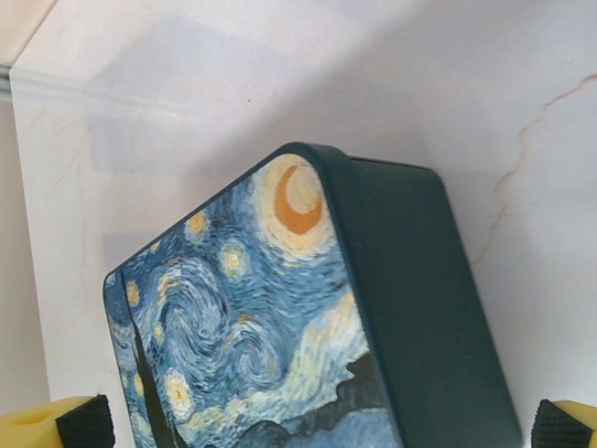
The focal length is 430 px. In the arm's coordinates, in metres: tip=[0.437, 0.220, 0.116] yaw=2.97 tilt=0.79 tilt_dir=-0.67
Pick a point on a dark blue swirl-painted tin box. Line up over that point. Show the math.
Dark blue swirl-painted tin box: at (312, 377)
Where the gripper would land: (393, 383)
Offset right in the image ≈ -0.025 m
Offset up in the image ≈ -0.003 m
Image right, in the arm's axes = (cos(yaw), sin(yaw)) = (cos(2.97), sin(2.97)) = (-0.985, 0.171)
Image up, in the arm's axes = (-sin(yaw), cos(yaw)) = (-0.171, -0.985)
Move = offset right * image right + offset up * image up = -0.025 * (-0.985, 0.171) + (-0.003) * (-0.171, -0.985) = (0.025, -0.001) m
Goal = tip + move = (0.437, 0.220) + (0.025, -0.001) = (0.462, 0.219) m
Distance to move = sqrt(0.025^2 + (-0.001)^2) = 0.025 m
Lined up before the move (within 0.02 m)? 0.025 >= 0.02, so no
